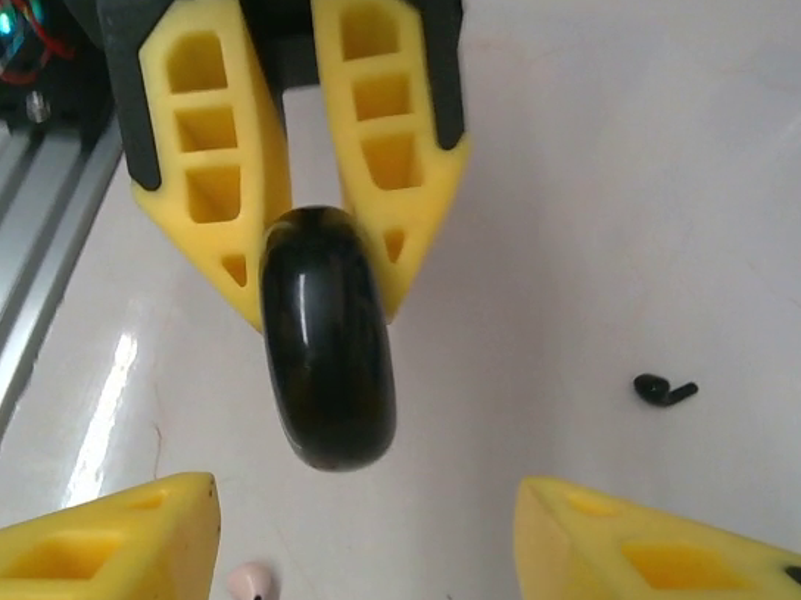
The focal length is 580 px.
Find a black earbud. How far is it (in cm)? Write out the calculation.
Location: (651, 387)
Endpoints: (634, 386), (688, 397)
Span in the image = sqrt((688 - 634)^2 + (397 - 386)^2) = 55 px
Physical span: about 2.8 cm
Distance from the camera = focal length * physical span / span in the image = 580 * 2.8 / 55 = 29.5 cm
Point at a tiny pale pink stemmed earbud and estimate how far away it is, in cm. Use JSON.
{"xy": [249, 581], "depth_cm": 22.4}
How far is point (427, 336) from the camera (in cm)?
29.1
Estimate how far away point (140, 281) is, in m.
0.291
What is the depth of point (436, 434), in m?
0.264
